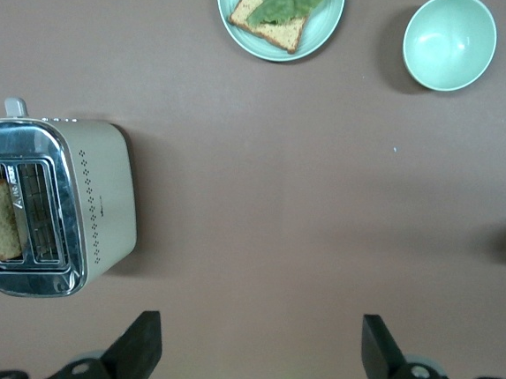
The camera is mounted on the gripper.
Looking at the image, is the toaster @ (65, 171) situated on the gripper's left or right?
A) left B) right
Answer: A) left
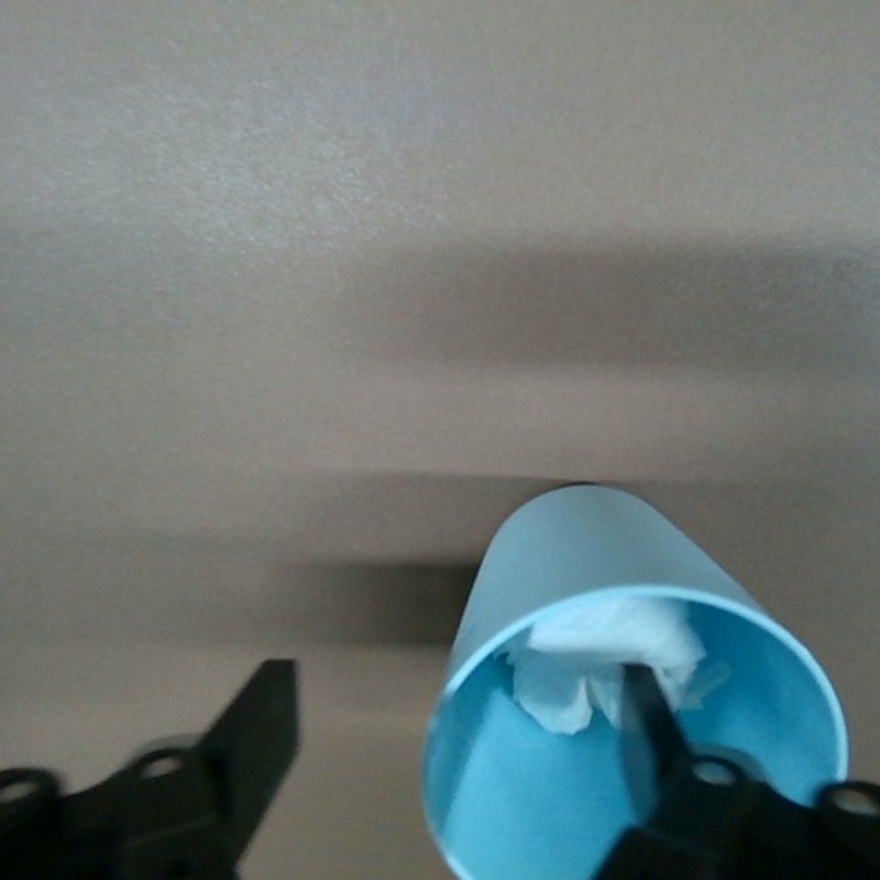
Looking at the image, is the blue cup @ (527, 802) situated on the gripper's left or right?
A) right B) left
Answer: A) right
